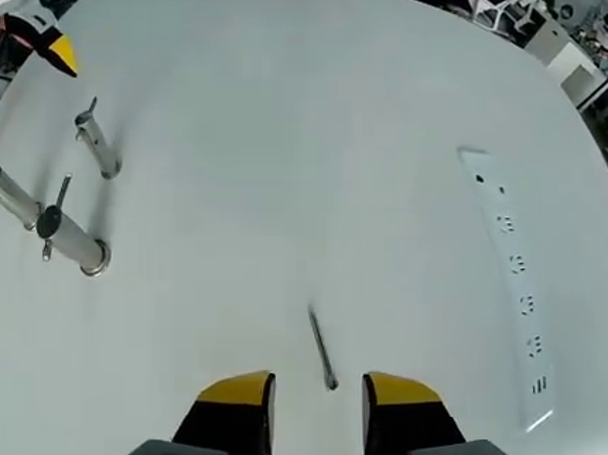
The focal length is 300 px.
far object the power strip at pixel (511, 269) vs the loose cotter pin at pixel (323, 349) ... The power strip
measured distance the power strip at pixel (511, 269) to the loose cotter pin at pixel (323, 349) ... 198 millimeters
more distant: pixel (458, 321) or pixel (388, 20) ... Pixel (388, 20)
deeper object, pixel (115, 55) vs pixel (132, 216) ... Pixel (115, 55)
